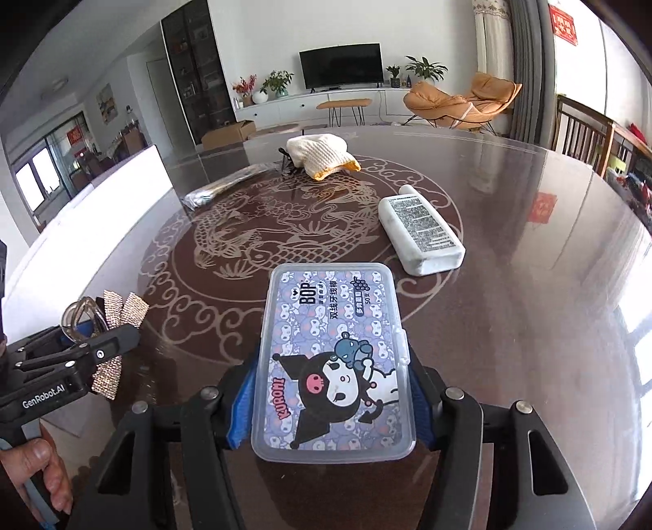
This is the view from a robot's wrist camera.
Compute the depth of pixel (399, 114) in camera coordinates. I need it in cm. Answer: 216.5
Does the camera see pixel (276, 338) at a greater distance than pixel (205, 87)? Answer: no
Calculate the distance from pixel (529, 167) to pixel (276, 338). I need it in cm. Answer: 45.9
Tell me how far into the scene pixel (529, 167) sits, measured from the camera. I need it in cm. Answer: 28.9
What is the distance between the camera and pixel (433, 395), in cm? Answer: 7.4
